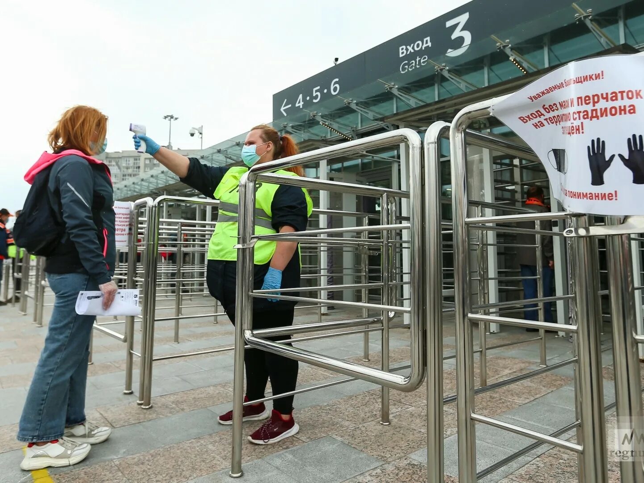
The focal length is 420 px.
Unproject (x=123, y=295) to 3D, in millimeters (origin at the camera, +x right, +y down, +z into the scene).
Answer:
(-1019, 278, 2157)

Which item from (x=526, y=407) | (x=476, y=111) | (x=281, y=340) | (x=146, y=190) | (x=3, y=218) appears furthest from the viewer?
(x=146, y=190)

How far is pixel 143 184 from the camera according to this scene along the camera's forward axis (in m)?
12.2

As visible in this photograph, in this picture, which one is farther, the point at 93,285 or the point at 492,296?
the point at 492,296

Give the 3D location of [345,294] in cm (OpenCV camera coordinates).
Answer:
(43, 95, 750)

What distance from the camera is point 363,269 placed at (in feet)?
11.4

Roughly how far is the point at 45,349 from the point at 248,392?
1.03 m

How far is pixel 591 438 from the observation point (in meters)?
1.09

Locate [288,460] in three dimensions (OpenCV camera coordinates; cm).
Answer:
(-15, 100, 193)

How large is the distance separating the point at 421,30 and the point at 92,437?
5.75 metres

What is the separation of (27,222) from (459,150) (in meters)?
1.91

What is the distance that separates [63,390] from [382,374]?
1.53 m

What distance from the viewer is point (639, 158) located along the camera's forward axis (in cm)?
91

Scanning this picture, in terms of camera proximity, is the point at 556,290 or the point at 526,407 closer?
the point at 526,407

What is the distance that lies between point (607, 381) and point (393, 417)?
1.79 m

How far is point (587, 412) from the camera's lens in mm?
1092

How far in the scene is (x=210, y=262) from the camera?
94.2 inches

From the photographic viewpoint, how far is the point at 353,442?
2.13m

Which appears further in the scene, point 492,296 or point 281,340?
point 492,296

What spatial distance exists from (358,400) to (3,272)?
9.32 m

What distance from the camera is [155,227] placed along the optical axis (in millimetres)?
2900

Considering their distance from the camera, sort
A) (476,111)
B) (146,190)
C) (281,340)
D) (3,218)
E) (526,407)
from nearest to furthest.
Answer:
(476,111)
(281,340)
(526,407)
(3,218)
(146,190)

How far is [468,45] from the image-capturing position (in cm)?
452
